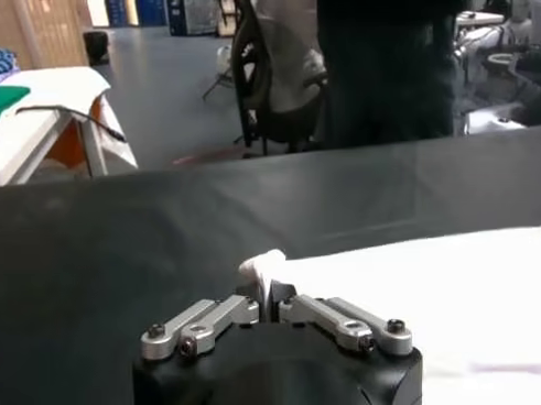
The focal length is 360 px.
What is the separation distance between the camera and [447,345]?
0.818 feet

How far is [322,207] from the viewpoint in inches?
14.57

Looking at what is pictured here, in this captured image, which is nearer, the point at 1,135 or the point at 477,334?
the point at 477,334

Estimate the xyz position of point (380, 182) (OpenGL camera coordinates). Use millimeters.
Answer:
(121, 23, -408)

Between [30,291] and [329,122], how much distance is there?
3.589 ft

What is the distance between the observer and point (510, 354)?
0.25 meters

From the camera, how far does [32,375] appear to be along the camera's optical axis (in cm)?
22.3

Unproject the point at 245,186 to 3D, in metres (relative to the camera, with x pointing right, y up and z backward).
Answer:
(-0.029, 0.018, -0.403)

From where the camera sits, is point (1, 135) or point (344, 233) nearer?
point (344, 233)

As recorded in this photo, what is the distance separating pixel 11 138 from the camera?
1.705ft

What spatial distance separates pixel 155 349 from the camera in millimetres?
151

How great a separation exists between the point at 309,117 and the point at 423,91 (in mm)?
550

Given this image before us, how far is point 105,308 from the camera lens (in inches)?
10.50

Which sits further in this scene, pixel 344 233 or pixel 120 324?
pixel 344 233

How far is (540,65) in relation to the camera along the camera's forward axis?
165.8 cm

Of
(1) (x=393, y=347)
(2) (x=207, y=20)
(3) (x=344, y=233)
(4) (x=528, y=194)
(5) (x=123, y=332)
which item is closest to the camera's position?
(1) (x=393, y=347)

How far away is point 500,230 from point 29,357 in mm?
373

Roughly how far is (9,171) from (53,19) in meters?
1.78

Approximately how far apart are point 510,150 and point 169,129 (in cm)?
241.7

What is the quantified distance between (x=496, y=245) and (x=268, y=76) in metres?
1.25

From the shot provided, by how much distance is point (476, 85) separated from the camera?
3.19 m

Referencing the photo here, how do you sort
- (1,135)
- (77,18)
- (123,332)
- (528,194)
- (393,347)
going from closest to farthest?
(393,347)
(123,332)
(528,194)
(1,135)
(77,18)

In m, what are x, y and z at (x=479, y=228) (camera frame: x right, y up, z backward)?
(0.193, -0.024, -0.343)
